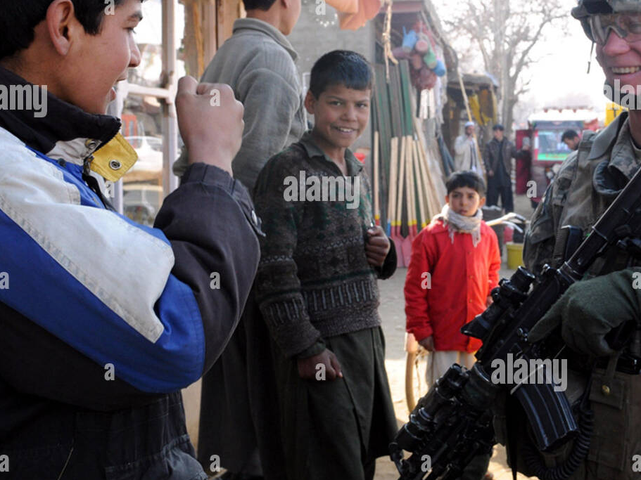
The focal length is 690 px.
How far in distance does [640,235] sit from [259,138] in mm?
1536

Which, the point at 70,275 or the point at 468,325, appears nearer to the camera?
the point at 70,275

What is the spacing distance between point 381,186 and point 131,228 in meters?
9.46

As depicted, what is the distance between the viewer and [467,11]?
100ft

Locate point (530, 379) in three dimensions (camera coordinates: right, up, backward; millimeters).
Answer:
(595, -395, -1971)

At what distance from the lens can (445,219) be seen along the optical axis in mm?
4075

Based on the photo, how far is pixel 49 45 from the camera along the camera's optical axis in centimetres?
113

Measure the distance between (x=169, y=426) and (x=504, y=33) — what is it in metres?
31.9

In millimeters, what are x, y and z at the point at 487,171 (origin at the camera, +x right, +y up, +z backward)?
(3644, 1493, -15118)

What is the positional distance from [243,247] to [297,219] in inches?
62.6

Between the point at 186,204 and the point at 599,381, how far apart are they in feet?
4.31

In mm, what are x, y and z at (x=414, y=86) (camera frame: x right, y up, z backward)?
(1530, 2510, -11281)

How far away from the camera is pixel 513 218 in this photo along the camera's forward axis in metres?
5.25

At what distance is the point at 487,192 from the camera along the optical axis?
50.0 feet

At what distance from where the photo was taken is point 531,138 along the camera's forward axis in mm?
22864

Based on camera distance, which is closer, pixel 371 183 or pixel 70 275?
pixel 70 275

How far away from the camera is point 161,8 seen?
4.20 m

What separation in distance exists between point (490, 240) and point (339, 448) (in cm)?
196

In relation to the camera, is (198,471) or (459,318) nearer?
(198,471)

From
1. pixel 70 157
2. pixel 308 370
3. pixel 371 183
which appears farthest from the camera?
pixel 371 183

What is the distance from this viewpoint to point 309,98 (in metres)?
3.02

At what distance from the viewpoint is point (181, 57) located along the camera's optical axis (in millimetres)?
4562

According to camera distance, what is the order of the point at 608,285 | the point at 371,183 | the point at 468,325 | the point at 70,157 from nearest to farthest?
1. the point at 70,157
2. the point at 608,285
3. the point at 468,325
4. the point at 371,183
